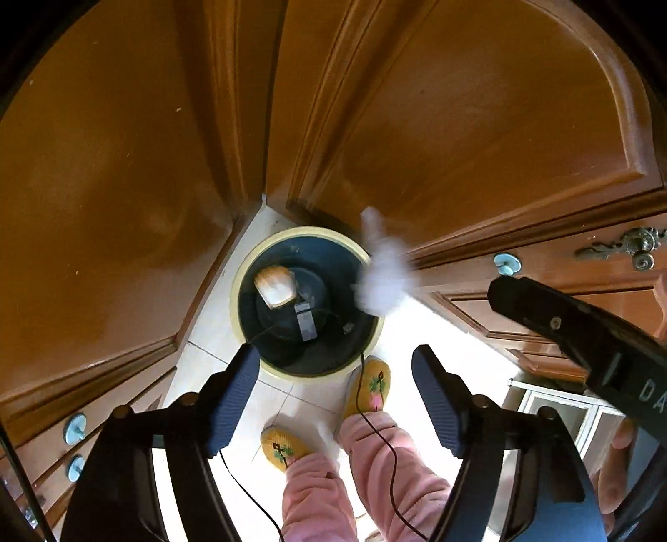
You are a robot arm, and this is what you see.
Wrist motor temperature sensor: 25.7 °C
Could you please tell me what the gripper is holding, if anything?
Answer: Nothing; the jaws are open.
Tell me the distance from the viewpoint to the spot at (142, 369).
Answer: roughly 0.264 meters
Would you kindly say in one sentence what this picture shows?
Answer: It shows a downward view past a black gripper of a round container on a tiled floor, next to brown wooden furniture and a person's feet.
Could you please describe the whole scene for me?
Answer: Seen from above, a round dark container with a pale rim stands on a light tiled floor between glossy brown wooden panels, with a few items inside it and a blurred white object beside it. A person in pink trousers and yellow slippers stands nearby, and part of a hand shows at the right edge. Two dark gripper jaws and some thin black cables are in the foreground.
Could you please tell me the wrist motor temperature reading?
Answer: The wrist motor temperature reads 25.7 °C.
